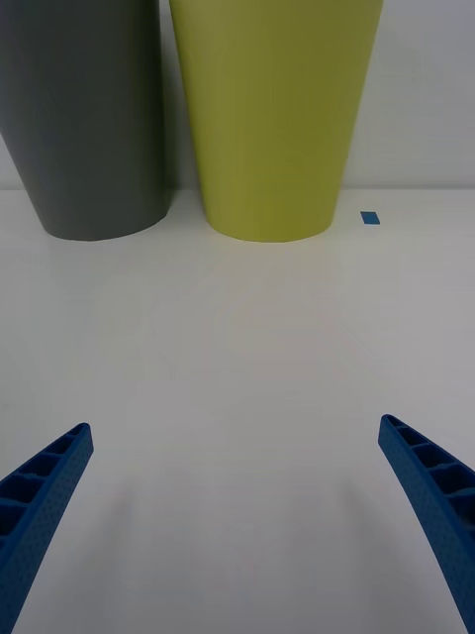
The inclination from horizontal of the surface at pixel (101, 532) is 0 deg.
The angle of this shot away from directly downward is 53 deg.
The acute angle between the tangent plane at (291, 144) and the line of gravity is 9 deg.
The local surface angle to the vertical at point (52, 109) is 11 deg.
